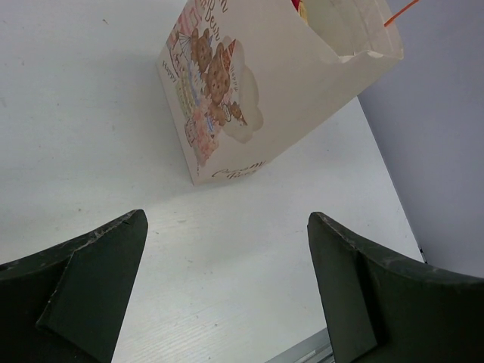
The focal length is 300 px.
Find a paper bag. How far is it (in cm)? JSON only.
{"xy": [252, 77], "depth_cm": 27.9}
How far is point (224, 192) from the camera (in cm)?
45.0
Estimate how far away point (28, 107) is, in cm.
34.6
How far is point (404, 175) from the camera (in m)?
0.73
